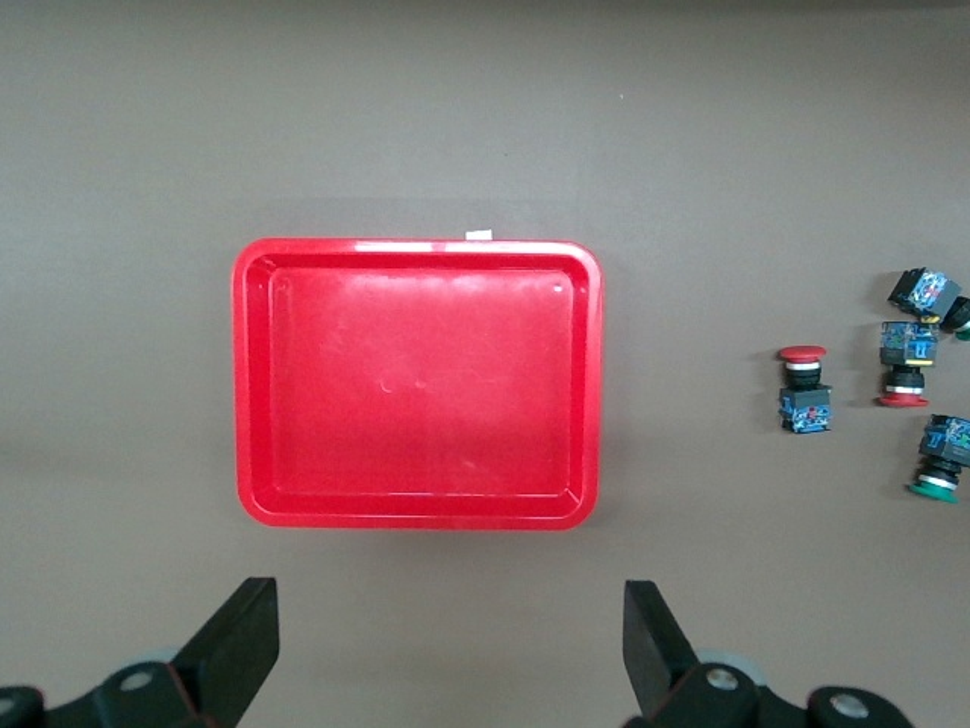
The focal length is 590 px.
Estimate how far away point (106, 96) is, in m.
0.535
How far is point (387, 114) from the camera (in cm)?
53.6
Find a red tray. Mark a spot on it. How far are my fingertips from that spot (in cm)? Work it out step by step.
Where the fingertips would meet: pixel (452, 592), depth ~ 16.4 cm
Red tray: pixel (417, 402), depth ~ 55.8 cm
Ahead = object depth - fingertip depth = 55.8 - 16.4 = 39.4 cm
Right of the fingertips ~ -5.8 cm
Down from the fingertips ~ -3.2 cm
Straight-line distance = sqrt(ahead**2 + right**2 + down**2) = sqrt(39.4**2 + (-5.8)**2 + (-3.2)**2) = 40.0 cm
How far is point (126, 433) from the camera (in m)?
0.563
